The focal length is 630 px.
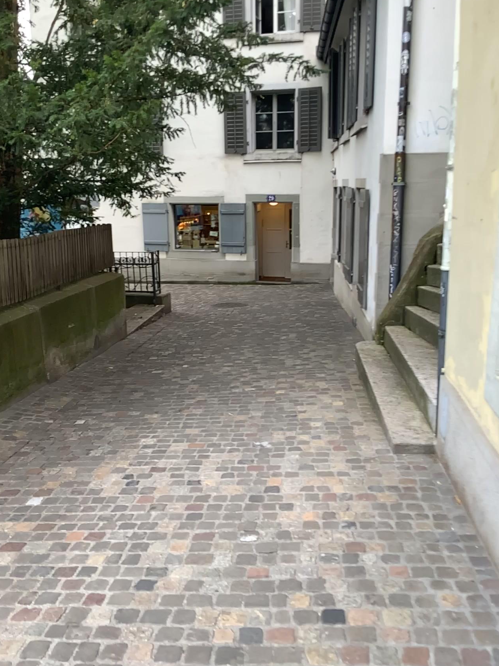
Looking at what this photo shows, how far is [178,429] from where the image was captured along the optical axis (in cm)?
469

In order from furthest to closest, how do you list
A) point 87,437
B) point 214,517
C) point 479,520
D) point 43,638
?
1. point 87,437
2. point 214,517
3. point 479,520
4. point 43,638

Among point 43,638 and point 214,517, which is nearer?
point 43,638

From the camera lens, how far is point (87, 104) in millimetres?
4224

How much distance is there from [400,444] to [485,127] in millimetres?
2056

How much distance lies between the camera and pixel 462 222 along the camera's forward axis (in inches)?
128

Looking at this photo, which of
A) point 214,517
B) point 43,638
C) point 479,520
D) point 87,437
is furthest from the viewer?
point 87,437

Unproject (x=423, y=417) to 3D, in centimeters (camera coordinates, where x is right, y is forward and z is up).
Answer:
(124, 449, -60)

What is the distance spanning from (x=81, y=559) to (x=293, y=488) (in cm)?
122

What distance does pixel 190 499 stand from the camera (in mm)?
3508

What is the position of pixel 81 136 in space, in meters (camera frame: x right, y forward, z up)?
(-1.21, 4.49, 1.41)

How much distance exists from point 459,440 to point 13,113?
335 cm

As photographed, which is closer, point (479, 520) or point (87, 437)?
point (479, 520)

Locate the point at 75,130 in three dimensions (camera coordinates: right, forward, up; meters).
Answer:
(-1.22, 4.39, 1.42)

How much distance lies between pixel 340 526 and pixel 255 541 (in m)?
0.43

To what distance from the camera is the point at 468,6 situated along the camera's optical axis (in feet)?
10.3

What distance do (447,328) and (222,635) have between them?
6.58 ft

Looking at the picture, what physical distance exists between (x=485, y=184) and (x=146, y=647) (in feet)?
7.91

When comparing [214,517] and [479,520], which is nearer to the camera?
[479,520]

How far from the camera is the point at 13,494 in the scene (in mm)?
3699

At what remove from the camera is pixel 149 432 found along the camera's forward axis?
4.65 meters

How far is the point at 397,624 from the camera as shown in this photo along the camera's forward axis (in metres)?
2.36

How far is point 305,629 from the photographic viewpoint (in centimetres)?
236
